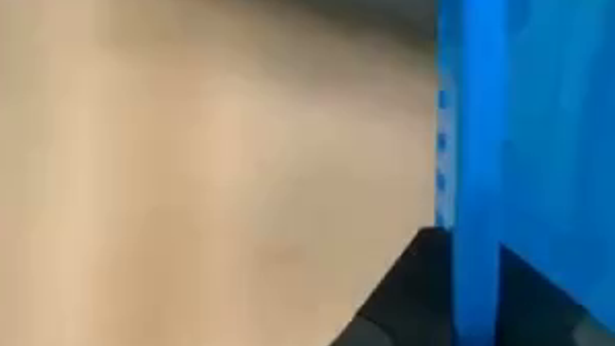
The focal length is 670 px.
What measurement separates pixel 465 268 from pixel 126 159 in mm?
177

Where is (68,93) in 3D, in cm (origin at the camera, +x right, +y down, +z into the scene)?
(-7.9, -2.7, 23.3)

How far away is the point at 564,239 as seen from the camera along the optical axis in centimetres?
17.1

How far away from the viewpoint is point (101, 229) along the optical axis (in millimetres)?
227

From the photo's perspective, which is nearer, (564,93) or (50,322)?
(564,93)

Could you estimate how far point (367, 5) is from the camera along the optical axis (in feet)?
0.83

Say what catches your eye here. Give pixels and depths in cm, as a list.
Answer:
- blue basket (472, 169): 7.5 cm

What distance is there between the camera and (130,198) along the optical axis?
230mm

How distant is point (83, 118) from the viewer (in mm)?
232

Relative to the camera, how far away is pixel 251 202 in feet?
0.78

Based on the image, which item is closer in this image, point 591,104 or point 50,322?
point 591,104

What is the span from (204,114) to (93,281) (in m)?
0.07

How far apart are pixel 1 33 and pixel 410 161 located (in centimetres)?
14.6

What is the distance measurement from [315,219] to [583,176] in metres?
0.10

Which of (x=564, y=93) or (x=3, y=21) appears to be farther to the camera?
(x=3, y=21)

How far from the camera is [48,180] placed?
0.23 m

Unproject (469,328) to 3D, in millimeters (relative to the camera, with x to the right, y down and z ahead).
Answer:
(18, 17, 73)

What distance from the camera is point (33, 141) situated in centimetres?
22.8
